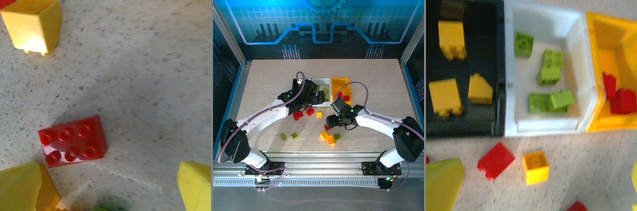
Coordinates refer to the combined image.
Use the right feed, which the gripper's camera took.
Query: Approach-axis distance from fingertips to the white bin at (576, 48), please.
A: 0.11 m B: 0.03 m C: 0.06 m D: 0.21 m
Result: D
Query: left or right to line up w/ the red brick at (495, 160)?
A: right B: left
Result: B
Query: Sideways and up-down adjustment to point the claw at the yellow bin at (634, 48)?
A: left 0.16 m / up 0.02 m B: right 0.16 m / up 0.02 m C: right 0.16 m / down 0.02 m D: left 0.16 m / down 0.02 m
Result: B
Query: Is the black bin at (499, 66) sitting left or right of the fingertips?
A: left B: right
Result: A
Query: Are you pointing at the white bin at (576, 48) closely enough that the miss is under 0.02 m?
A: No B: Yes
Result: A
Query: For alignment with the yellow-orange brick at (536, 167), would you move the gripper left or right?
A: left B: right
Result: A
